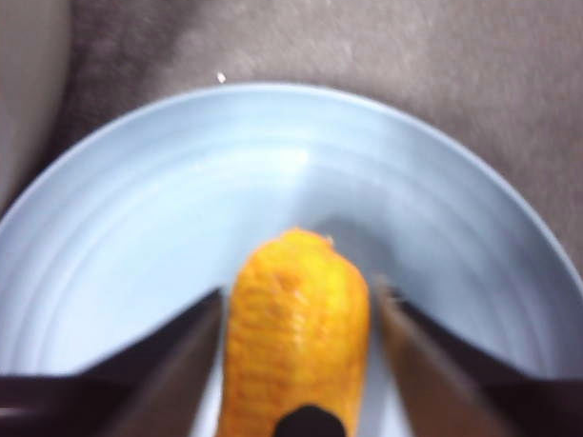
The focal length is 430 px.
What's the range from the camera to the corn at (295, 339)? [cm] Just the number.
10.3
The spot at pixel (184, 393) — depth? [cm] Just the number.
9.3
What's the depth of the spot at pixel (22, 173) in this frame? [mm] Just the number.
147
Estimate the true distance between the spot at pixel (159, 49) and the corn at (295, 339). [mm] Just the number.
136
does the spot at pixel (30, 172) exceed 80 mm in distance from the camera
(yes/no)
Yes
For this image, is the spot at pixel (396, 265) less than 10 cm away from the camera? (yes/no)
No
